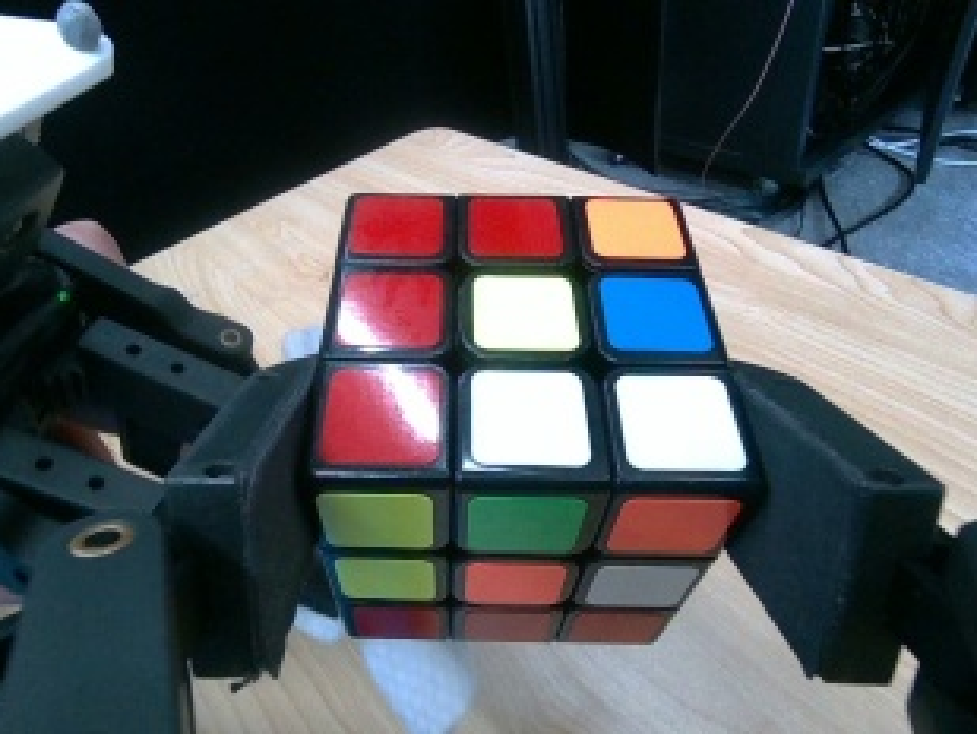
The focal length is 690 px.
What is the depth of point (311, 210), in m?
0.524
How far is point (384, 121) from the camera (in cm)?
128.3
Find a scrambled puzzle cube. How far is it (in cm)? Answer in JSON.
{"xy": [535, 466], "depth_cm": 7.2}
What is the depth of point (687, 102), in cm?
144.5
